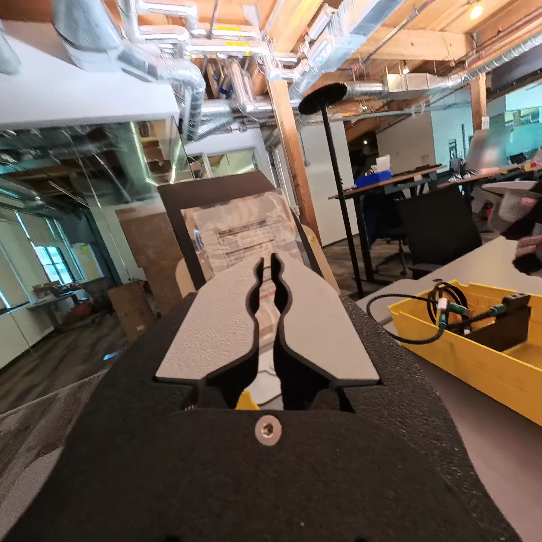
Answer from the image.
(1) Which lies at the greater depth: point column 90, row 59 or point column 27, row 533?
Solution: Point column 90, row 59.
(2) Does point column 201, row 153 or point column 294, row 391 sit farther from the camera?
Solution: Point column 201, row 153.
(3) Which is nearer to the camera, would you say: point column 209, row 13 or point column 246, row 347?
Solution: Point column 246, row 347.
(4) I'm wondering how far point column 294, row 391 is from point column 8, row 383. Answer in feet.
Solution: 14.0 feet.
